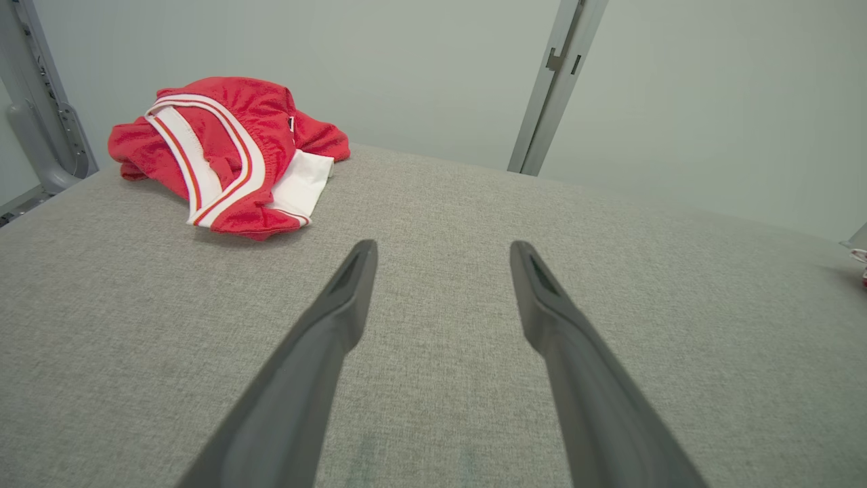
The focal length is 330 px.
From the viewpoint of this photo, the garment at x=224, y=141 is 11 inches away.
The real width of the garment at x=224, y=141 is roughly 7 inches.
